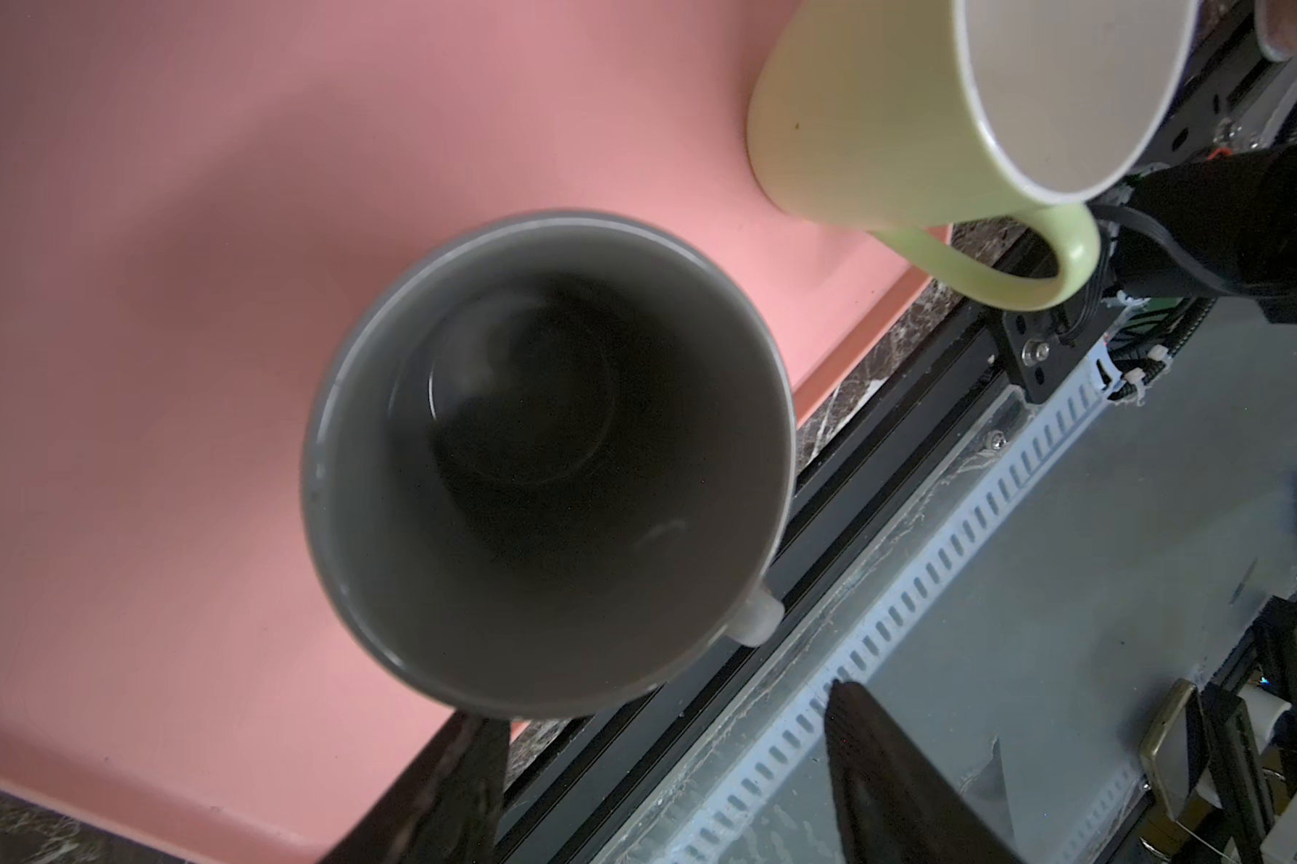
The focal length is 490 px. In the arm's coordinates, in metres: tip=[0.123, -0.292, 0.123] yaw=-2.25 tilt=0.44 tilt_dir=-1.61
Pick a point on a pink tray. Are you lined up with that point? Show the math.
Pink tray: at (232, 158)
Where the gripper would land: (562, 513)
Gap right in the picture ≈ -0.090 m
Gap up in the picture ≈ 0.114 m
Picture right, in the arm's axes = (cos(yaw), sin(yaw)) = (cos(-2.25), sin(-2.25)) = (-0.628, -0.778)
Picture up, in the arm's axes = (-sin(yaw), cos(yaw)) = (0.778, -0.628)
Move = gap right × picture right + gap up × picture up = -0.090 × (-0.628, -0.778) + 0.114 × (0.778, -0.628) = (0.145, -0.002) m
Goal = tip + move = (0.123, -0.292) + (0.145, -0.002) = (0.268, -0.294) m
Length of the move = √(0.145² + (-0.002)²) = 0.145 m
Lined up (within 0.02 m)? 0.145 ≥ 0.02, so no
